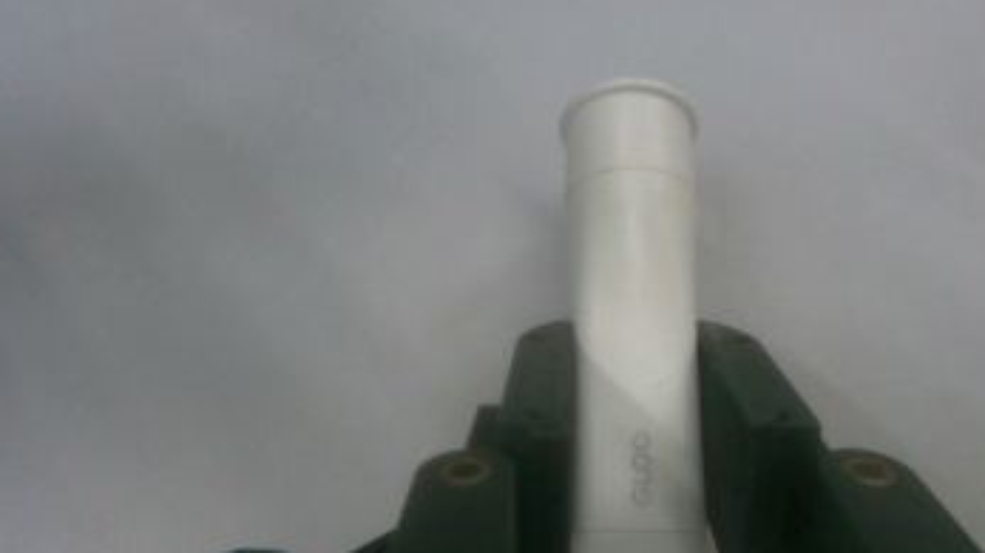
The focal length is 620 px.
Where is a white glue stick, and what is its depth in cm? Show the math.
Location: (634, 372)
Endpoints: (577, 351), (693, 349)
Apparent size = √((693 − 577)² + (351 − 349)²) = 116 px
Physical size ≈ 1.6 cm
Distance = focal length × physical size ÷ apparent size = 620 × 1.6 ÷ 116 = 8.6 cm
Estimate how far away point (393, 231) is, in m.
0.144
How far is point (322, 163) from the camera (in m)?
0.154
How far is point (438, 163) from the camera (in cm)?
15.1
